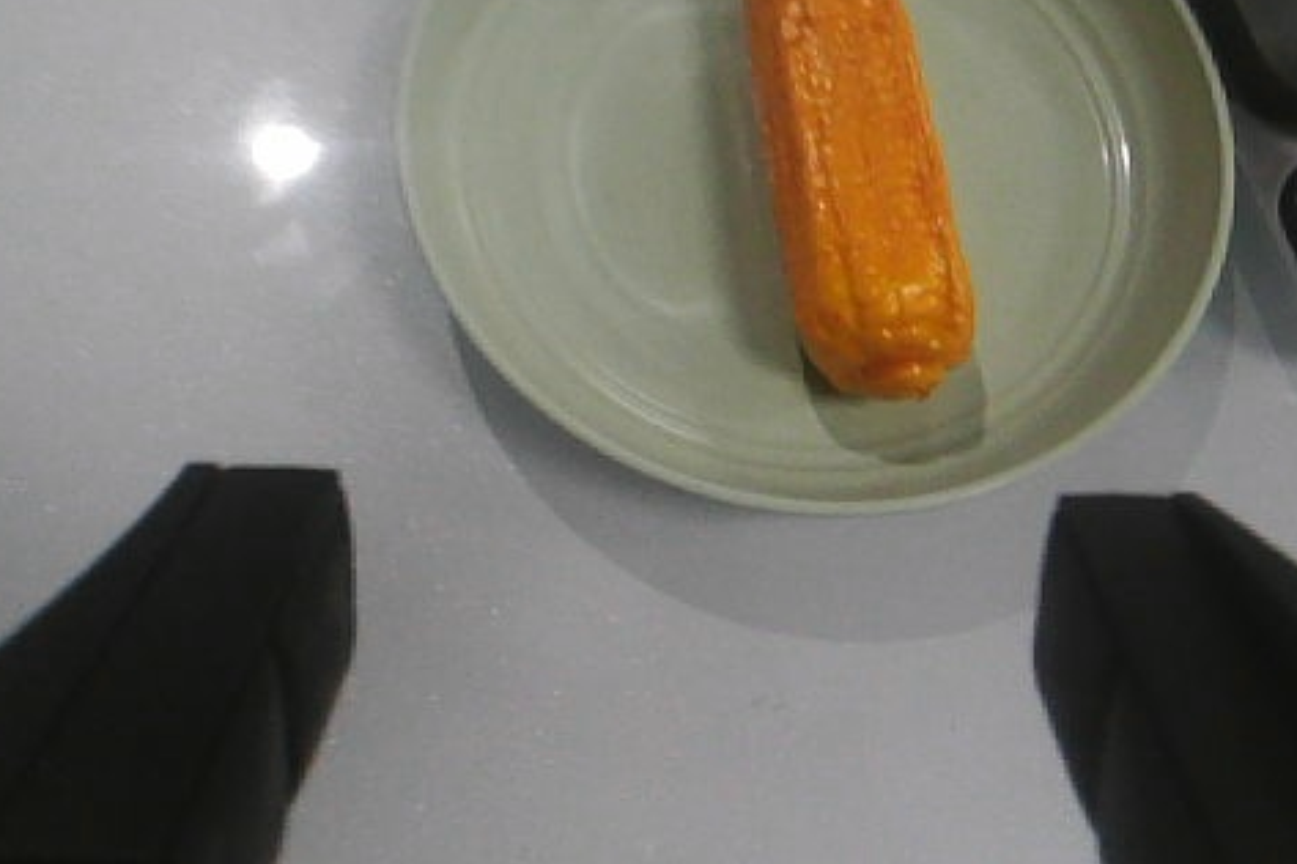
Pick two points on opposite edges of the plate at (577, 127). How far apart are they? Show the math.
Actual size ≈ 19.5 cm
Opposite edges: (401, 152), (1229, 152)
Size in pixels = 1229 − 401 = 828 px
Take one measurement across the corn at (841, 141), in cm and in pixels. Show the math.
Actual size ≈ 3.7 cm
Opposite edges: (769, 158), (929, 121)
Size in pixels = √((929 − 769)² + (158 − 121)²) = 164 px
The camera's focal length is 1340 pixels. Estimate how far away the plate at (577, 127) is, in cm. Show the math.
Distance from the camera = focal length × actual size / size in pixels = 1340 × 19.5 / 828 = 31.6 cm
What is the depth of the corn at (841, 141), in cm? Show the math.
Distance from the camera = focal length × actual size / size in pixels = 1340 × 3.7 / 164 = 30.2 cm
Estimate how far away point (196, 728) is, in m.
0.079
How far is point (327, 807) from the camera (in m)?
0.277
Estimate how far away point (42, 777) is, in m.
0.074
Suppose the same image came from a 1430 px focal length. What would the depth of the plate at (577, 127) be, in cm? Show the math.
Distance from the camera = focal length × actual size / size in pixels = 1430 × 19.5 / 828 = 33.7 cm
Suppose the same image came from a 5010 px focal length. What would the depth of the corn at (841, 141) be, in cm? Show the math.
Distance from the camera = focal length × actual size / size in pixels = 5010 × 3.7 / 164 = 113.0 cm
